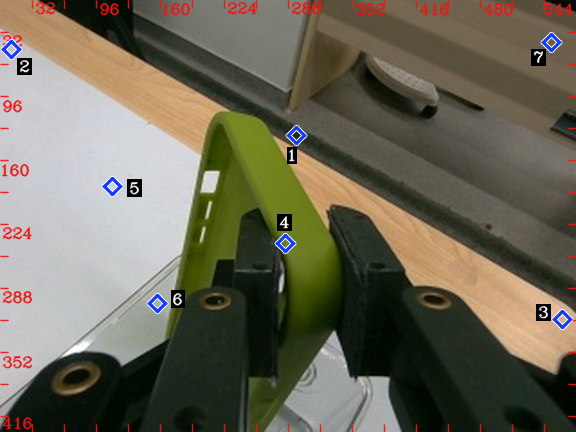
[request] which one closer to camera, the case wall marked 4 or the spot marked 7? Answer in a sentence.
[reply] Between the case wall marked 4 and the spot marked 7, the one more in the foreground is the case wall marked 4.
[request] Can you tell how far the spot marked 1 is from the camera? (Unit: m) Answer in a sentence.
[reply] Relative to the camera, the spot marked 1 sits at a depth of 1.462 metres.
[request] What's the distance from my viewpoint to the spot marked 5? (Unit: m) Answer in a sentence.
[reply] Relative to the camera, the spot marked 5 sits at a depth of 0.288 metres.
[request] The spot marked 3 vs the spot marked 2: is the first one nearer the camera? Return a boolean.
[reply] True
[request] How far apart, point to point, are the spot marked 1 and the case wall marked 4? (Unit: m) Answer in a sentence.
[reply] Between the spot marked 1 and the case wall marked 4, the distance is 1.410 metres.
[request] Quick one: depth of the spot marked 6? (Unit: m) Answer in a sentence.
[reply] The camera depth at the spot marked 6 is 0.234 metres.
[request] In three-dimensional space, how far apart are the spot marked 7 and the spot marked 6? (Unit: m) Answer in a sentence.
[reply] A string stretched from the spot marked 7 to the spot marked 6 would measure 1.160 metres.
